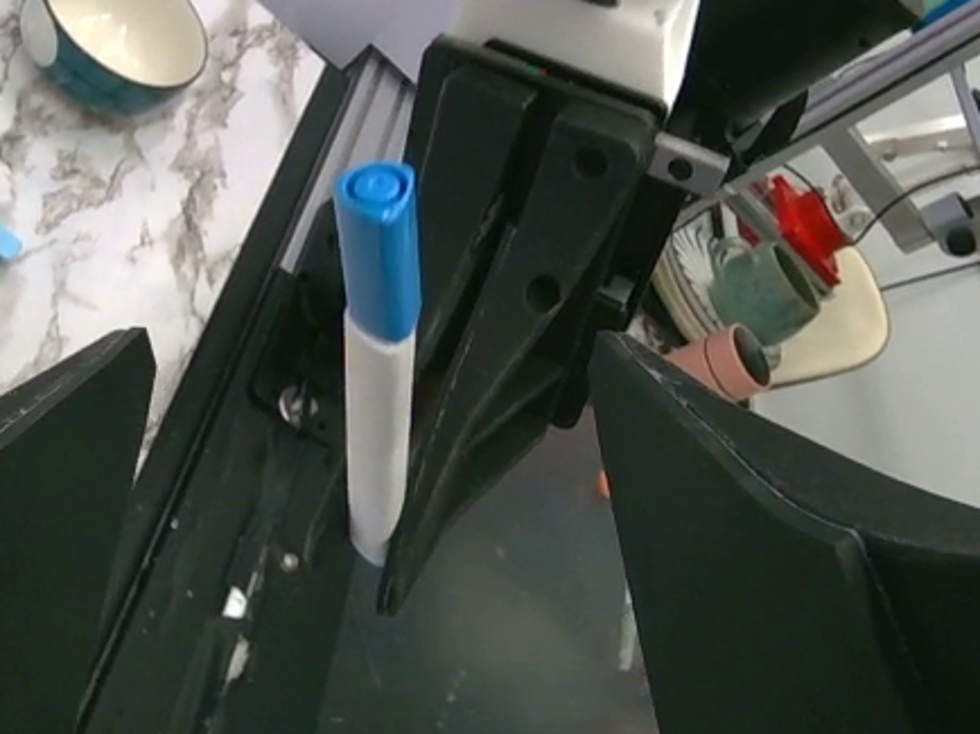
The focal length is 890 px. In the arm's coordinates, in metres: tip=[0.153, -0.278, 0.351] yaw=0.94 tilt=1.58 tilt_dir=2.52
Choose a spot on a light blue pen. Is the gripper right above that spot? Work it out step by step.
Light blue pen: at (373, 193)
Going straight down, the gripper lands at: (370, 350)
Offset right in the picture ≈ -0.020 m
Offset up in the picture ≈ 0.007 m
Picture right, in the arm's axes = (cos(yaw), sin(yaw)) = (cos(0.94), sin(0.94)) = (0.590, 0.808)
Picture up, in the arm's axes = (-sin(yaw), cos(yaw)) = (-0.808, 0.590)
Move = offset right × picture right + offset up × picture up = -0.020 × (0.590, 0.808) + 0.007 × (-0.808, 0.590) = (-0.017, -0.012) m
Goal = tip + move = (0.153, -0.278) + (-0.017, -0.012) = (0.136, -0.290) m
Distance to move = √((-0.017)² + (-0.012)²) = 0.021 m
Lined up (within 0.02 m)? 0.021 ≥ 0.02, so no
